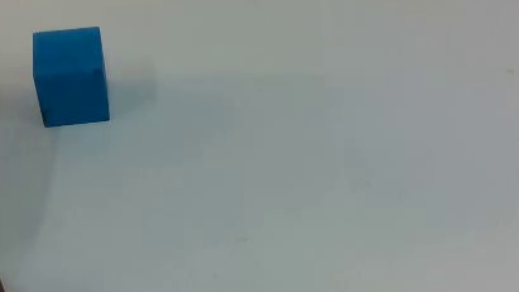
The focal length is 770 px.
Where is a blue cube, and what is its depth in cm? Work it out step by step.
Location: (70, 57)
Endpoints: (65, 30), (74, 122)
Apparent size = sqrt((74 - 65)^2 + (122 - 30)^2) = 92 px
Physical size ≈ 6.6 cm
Depth = focal length * physical size / apparent size = 770 * 6.6 / 92 = 55.2 cm
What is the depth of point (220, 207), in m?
0.514
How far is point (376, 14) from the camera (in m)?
0.648
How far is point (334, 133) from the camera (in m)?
0.557
